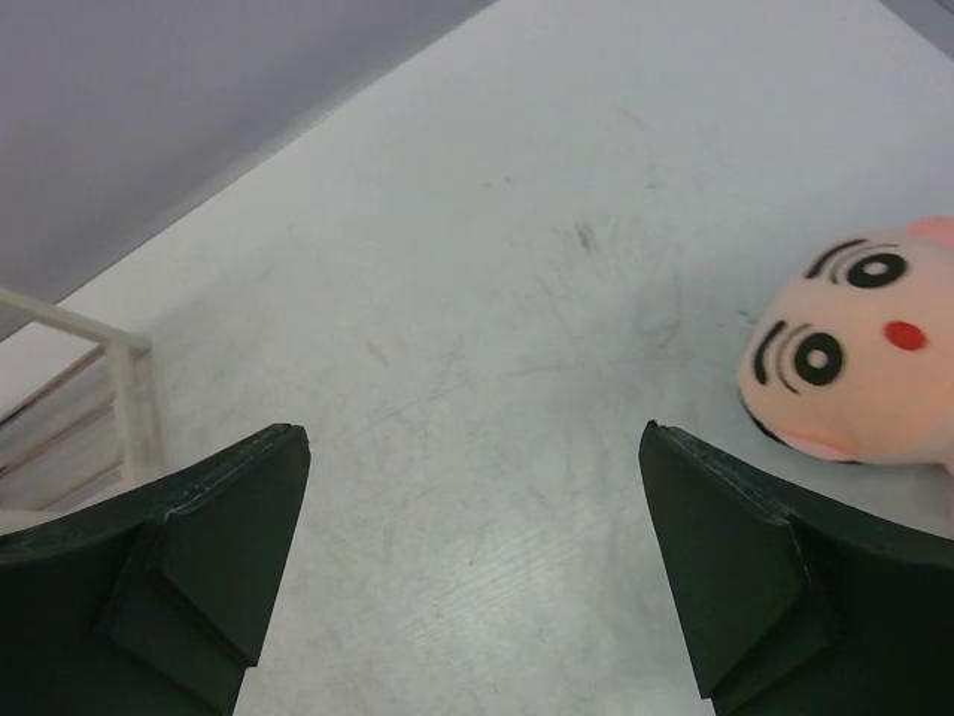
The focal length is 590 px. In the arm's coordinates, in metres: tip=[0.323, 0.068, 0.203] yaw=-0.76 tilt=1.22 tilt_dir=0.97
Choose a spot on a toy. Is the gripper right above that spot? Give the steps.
Toy: at (845, 373)
Where the gripper would land: (613, 495)
Gap right in the picture ≈ 0.110 m
Gap up in the picture ≈ 0.037 m
Picture right, in the arm's axes = (cos(yaw), sin(yaw)) = (cos(-0.76), sin(-0.76)) = (0.725, -0.689)
Picture up, in the arm's axes = (-sin(yaw), cos(yaw)) = (0.689, 0.725)
Move = gap right × picture right + gap up × picture up = 0.110 × (0.725, -0.689) + 0.037 × (0.689, 0.725) = (0.105, -0.049) m
New position = tip + move = (0.323, 0.068) + (0.105, -0.049) = (0.428, 0.019) m
Distance to move = √(0.105² + (-0.049)²) = 0.116 m
Lined up (within 0.02 m)? 0.116 ≥ 0.02, so no
